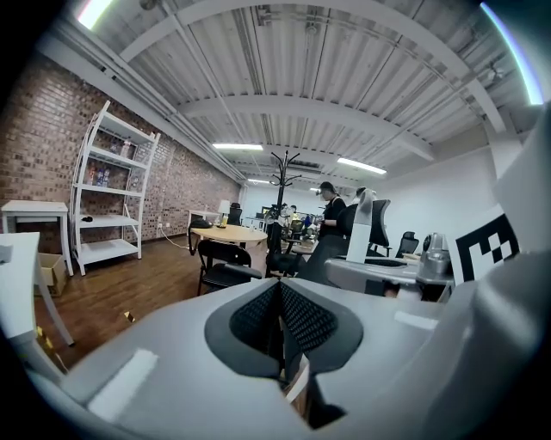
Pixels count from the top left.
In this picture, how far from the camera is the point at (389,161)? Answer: Looks like 274.9 cm.
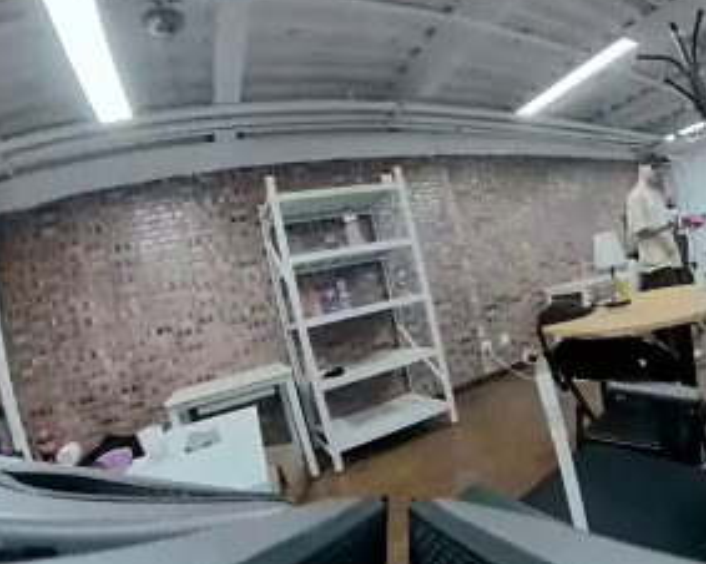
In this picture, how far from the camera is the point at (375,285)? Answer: Looks like 316.7 cm.
